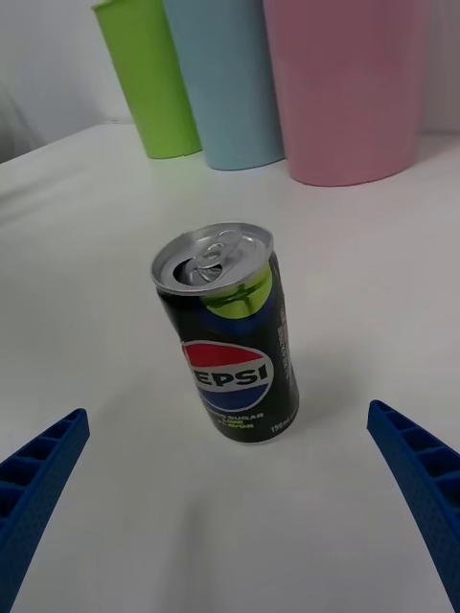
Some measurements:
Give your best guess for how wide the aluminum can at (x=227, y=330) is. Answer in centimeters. 4.6
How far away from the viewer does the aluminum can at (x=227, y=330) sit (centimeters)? 14.8
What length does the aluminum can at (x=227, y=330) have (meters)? 0.111
